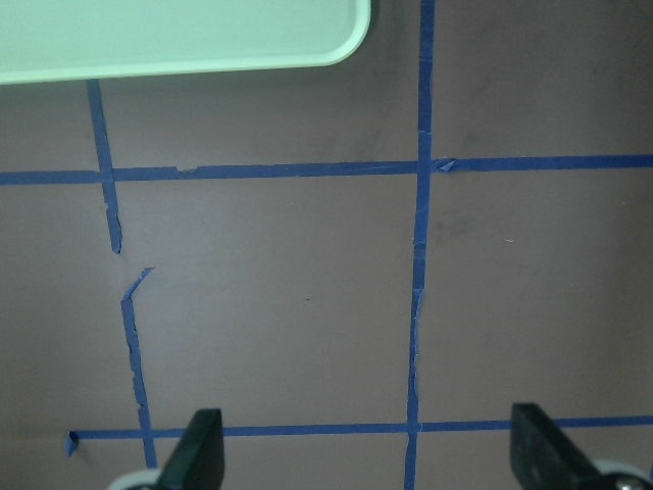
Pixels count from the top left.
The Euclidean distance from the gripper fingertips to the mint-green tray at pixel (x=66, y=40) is 333 mm.
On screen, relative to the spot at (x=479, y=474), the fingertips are higher.
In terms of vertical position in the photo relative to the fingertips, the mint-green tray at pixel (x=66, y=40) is further up.
